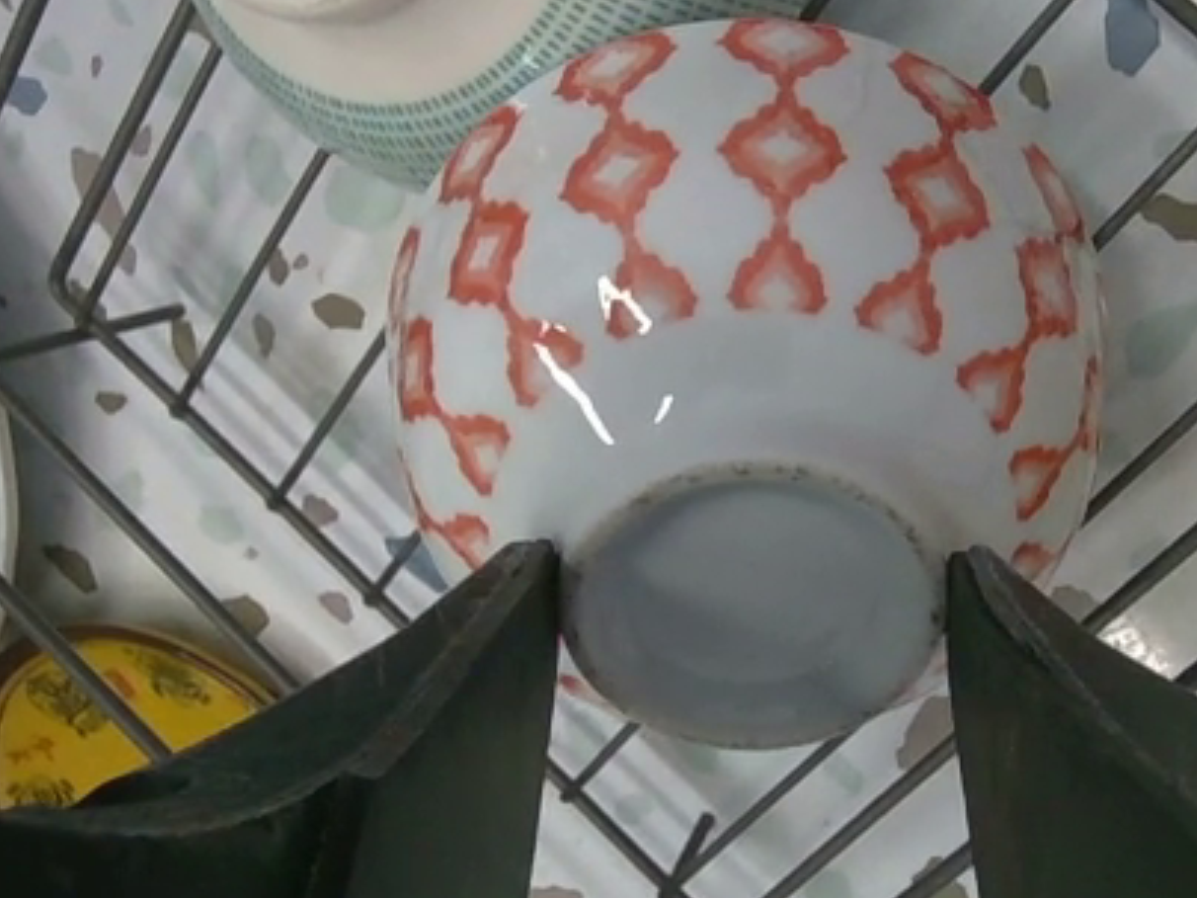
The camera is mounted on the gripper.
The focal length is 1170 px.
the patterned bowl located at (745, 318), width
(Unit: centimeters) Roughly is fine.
10 centimeters.
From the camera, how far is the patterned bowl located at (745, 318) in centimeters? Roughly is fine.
14 centimeters.
